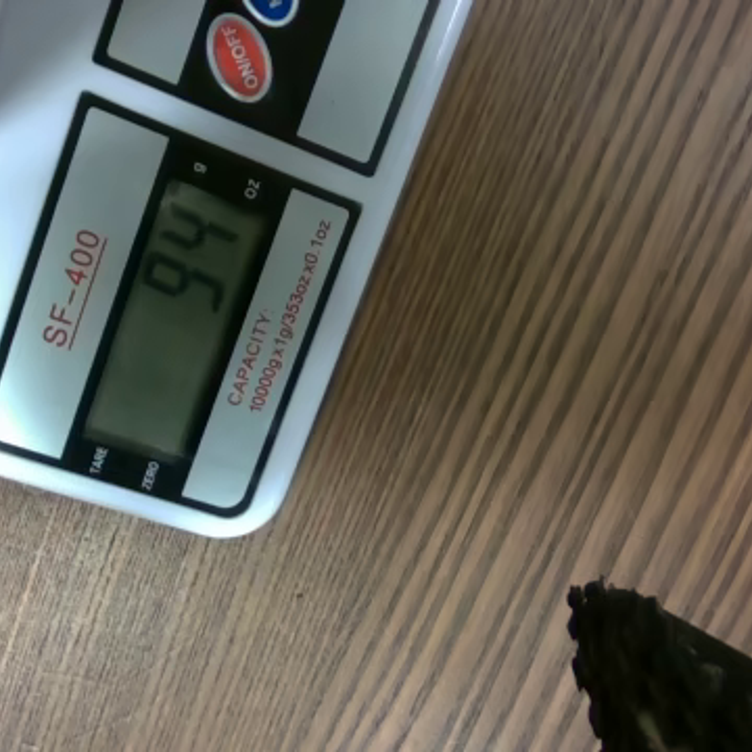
the scale at (163, 314) offset from the gripper tips along pointing direction (centimetres) ... 5.1
hand lateral shift for the scale at (163, 314) (centimetres; use signs: + is right) ... -2.1
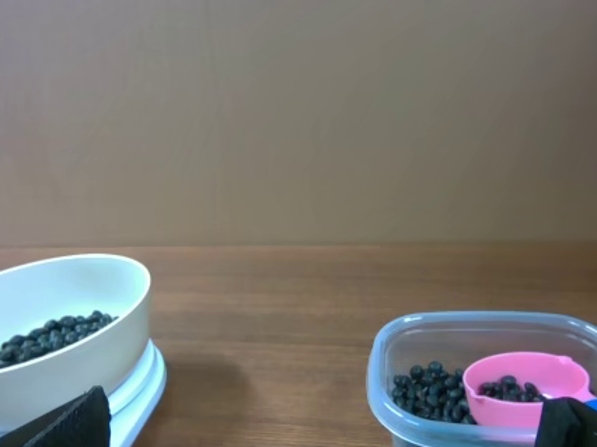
the bowl at (41, 386) offset from the gripper tips along pointing direction (centimetres) ... 14.0
hand lateral shift for the scale at (133, 400) (centimetres; count right as positive) ... -14.9
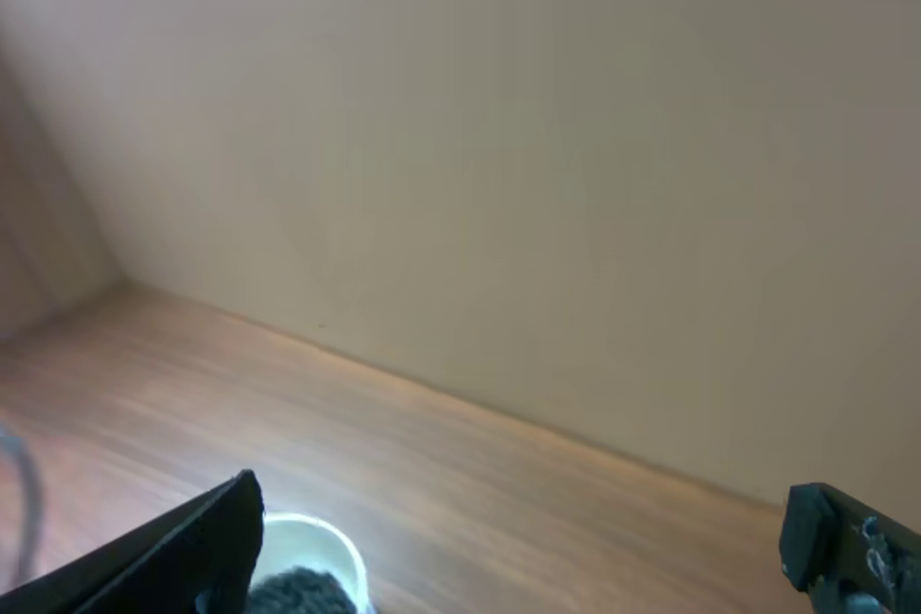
the bowl at (316, 546) offset from the gripper tips along pointing direction (centimetres) ... 26.0
hand lateral shift for the bowl at (316, 546) (centimetres; count right as positive) ... -18.1
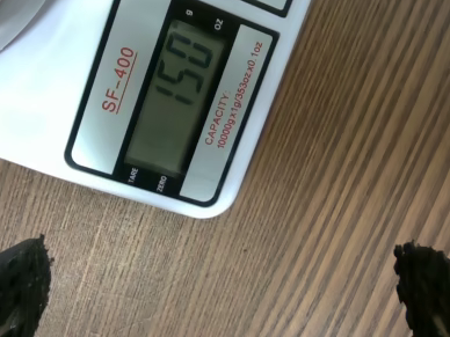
the display at (180, 94) offset from the gripper tips along pointing direction (centimetres) ... 5.1
hand lateral shift for the display at (180, 94) (centimetres; use signs: + is right) ... -1.7
